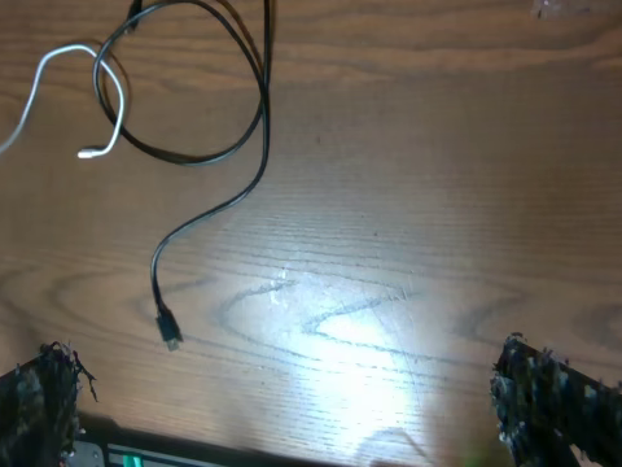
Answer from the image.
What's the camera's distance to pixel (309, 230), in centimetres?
Close to 38.8 centimetres.

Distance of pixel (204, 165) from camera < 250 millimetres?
No

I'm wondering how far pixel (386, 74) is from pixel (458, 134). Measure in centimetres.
Around 7.5 centimetres, point to point.

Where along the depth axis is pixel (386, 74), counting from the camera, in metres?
Approximately 0.345 metres.

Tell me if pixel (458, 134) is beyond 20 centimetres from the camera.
Yes

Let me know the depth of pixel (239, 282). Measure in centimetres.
41.3 centimetres from the camera.

